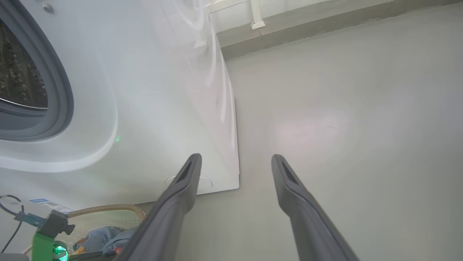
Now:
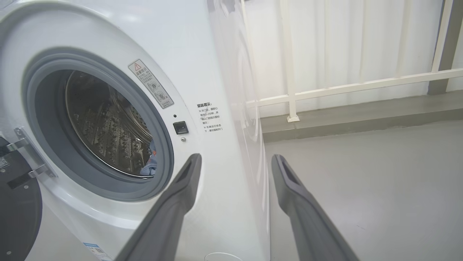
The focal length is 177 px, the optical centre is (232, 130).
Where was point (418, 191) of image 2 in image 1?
[391, 82]
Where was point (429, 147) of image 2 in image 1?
[403, 37]
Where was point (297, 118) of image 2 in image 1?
[262, 23]
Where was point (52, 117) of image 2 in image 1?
out of view
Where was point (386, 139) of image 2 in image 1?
[359, 35]
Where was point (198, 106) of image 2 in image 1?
out of view
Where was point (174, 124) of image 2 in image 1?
out of view
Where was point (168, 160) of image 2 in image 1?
[50, 61]
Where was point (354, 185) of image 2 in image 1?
[325, 87]
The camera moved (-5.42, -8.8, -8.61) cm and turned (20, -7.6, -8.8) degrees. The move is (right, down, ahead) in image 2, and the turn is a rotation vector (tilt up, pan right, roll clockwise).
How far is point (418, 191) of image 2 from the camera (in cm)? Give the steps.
In image 1: (391, 82)
Lens distortion: too large to triangulate
Depth by eye ≈ 52.1 cm
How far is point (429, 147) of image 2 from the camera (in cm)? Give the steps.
In image 1: (403, 37)
Lens distortion: too large to triangulate
Depth by eye ≈ 64.9 cm
